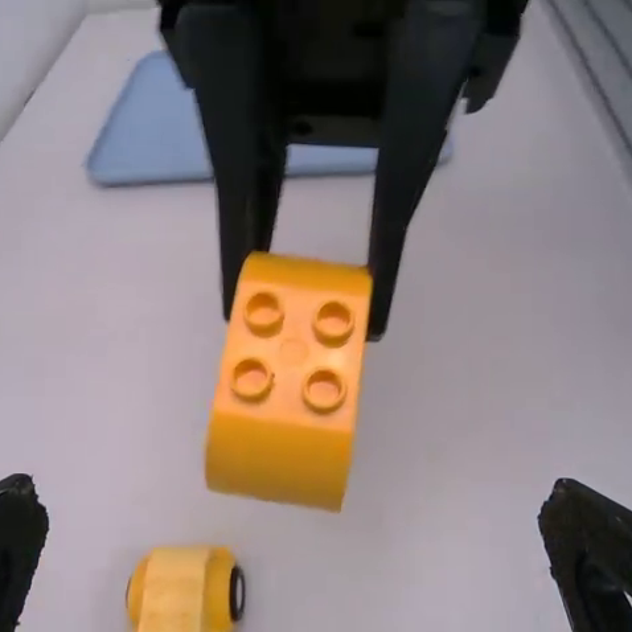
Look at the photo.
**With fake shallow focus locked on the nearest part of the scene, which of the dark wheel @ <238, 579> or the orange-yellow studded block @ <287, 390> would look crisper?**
The orange-yellow studded block

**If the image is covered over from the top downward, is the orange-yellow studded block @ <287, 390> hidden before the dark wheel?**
Yes

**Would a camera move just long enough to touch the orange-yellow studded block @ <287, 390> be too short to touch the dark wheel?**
Yes

